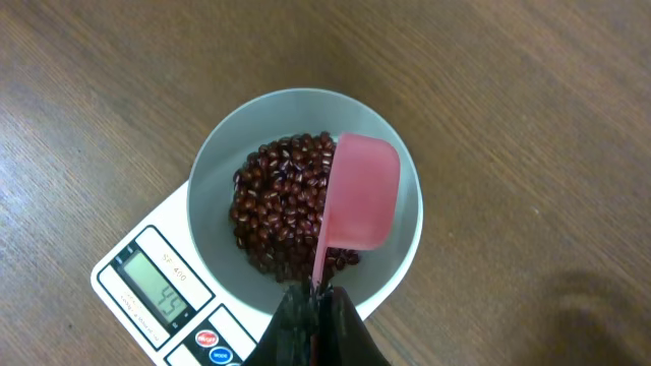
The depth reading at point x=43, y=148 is 0.255 m.
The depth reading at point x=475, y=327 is 0.244 m.
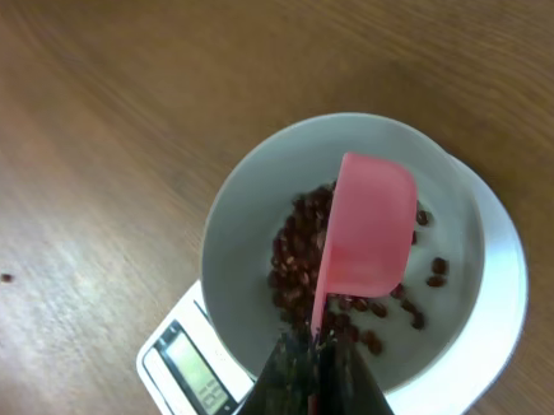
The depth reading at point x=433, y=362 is 0.137 m.
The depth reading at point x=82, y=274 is 0.335 m.
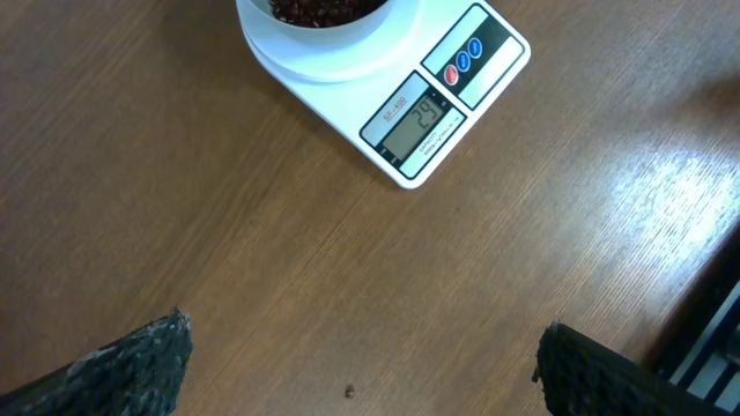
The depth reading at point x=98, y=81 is 0.319 m.
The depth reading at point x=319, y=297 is 0.296 m.
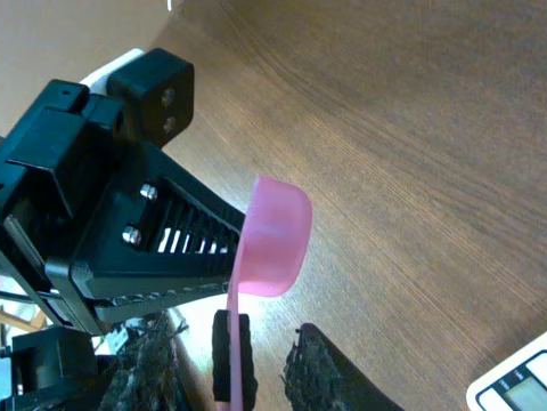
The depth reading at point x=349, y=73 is 0.416 m.
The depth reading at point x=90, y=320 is 0.149 m.
